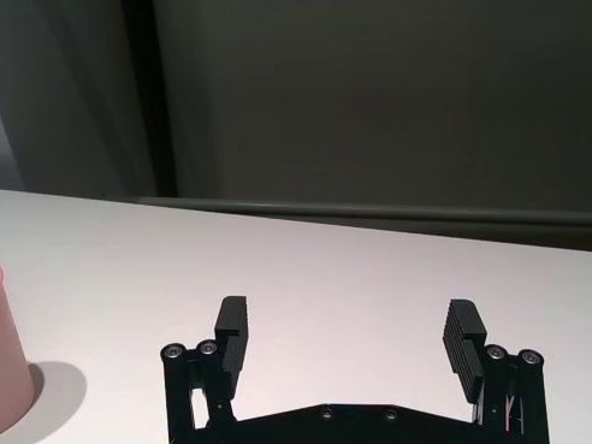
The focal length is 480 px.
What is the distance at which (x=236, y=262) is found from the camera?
41.4cm

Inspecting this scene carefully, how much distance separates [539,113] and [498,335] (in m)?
0.66

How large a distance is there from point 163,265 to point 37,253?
12.2 cm

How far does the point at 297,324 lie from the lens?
0.34m

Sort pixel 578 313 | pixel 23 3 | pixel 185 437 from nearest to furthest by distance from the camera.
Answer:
pixel 185 437, pixel 578 313, pixel 23 3

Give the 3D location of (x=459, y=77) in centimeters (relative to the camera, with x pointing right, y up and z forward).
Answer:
(28.7, 25.3, 83.6)

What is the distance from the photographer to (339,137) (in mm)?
917

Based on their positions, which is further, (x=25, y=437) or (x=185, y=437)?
(x=25, y=437)

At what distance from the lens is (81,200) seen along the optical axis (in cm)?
53.8

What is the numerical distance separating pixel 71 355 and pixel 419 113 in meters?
0.73

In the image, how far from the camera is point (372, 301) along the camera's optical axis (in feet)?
1.18

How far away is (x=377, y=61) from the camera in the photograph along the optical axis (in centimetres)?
84.4

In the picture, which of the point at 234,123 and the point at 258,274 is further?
the point at 234,123

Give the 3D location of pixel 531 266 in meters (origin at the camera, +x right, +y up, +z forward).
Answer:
(0.202, -0.038, 0.397)

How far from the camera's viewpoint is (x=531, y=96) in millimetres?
834

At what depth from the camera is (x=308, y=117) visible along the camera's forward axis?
2.977 ft

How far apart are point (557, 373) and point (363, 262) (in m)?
0.17

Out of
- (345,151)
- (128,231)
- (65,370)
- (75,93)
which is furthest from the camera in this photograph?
(345,151)

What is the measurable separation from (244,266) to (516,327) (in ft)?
0.72

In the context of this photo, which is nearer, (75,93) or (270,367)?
(270,367)

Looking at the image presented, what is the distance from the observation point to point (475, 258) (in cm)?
41.1

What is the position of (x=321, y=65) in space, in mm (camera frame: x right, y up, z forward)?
(47, 278, 862)

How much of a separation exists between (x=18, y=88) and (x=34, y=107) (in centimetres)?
3.4
